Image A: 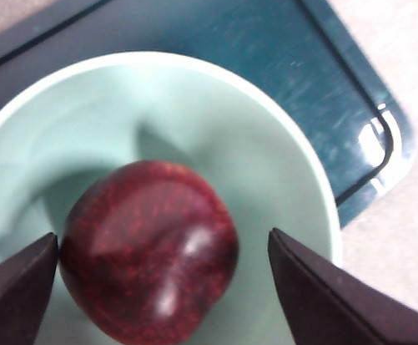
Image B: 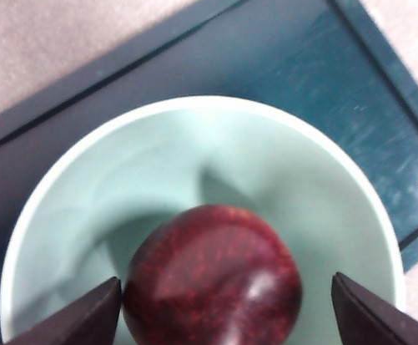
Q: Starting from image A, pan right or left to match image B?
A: left
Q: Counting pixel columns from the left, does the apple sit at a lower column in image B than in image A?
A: no
